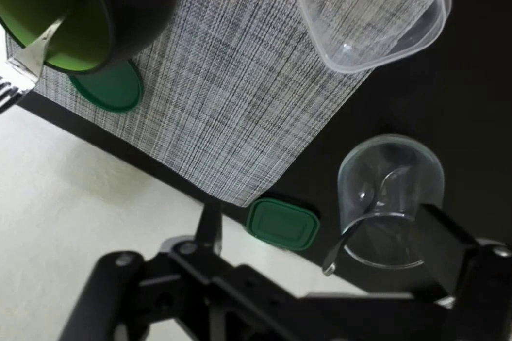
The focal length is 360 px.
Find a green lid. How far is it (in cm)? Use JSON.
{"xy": [282, 224], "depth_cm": 45.6}
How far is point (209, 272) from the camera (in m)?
0.099
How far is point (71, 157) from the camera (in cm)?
43.5
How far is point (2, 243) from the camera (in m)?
0.355
